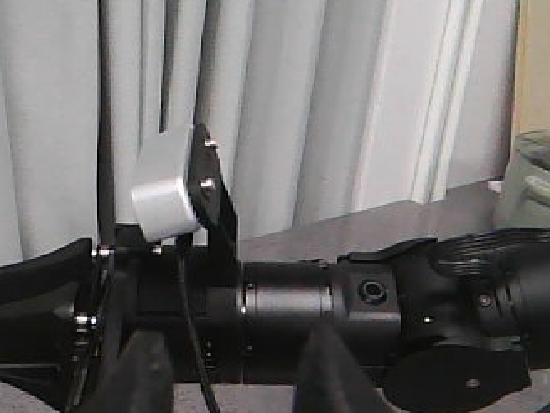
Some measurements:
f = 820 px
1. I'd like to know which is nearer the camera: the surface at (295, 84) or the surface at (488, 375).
surface at (488, 375)
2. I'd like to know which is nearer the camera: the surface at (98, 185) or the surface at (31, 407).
surface at (31, 407)
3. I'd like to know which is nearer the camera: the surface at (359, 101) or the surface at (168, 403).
surface at (168, 403)
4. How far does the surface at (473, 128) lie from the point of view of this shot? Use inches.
51.2
